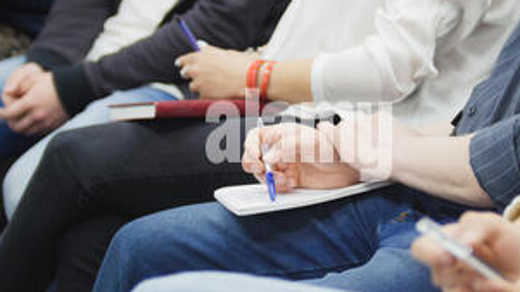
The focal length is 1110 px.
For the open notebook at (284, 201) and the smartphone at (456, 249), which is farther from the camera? the open notebook
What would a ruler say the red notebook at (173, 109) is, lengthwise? about 0.20 m
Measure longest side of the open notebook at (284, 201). about 0.20 m
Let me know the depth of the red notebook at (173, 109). about 1.44 m
